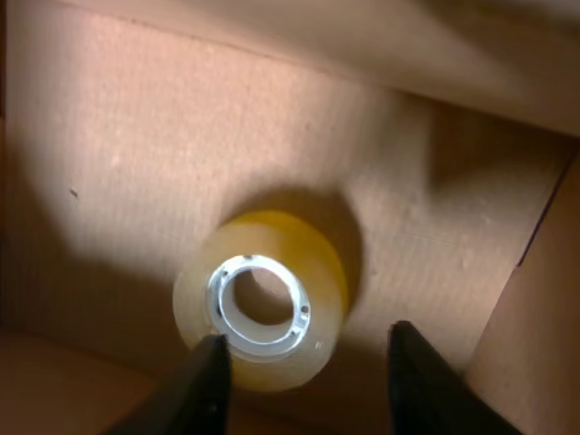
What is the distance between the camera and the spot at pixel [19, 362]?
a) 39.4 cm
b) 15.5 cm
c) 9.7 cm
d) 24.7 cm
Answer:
b
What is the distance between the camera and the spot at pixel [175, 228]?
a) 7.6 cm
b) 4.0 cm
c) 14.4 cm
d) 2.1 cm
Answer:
c
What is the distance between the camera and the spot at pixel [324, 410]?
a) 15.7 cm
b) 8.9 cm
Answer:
a
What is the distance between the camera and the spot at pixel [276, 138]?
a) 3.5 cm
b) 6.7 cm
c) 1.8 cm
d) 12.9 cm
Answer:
d
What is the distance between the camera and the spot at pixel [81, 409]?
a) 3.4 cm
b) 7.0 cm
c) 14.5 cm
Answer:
c
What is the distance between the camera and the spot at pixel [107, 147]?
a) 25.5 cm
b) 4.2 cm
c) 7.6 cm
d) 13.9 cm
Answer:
d
